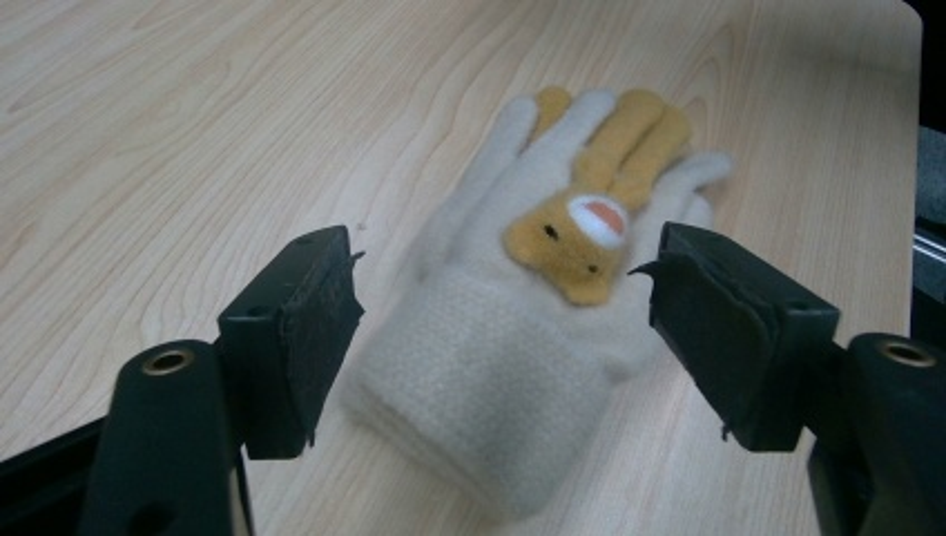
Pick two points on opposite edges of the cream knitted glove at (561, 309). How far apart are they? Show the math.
True span: about 10.5 cm
Opposite edges: (428, 221), (642, 363)
Span in the image = sqrt((642 - 428)^2 + (363 - 221)^2) = 257 px
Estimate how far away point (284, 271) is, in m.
0.085
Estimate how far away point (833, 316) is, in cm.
7.0
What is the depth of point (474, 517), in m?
0.163
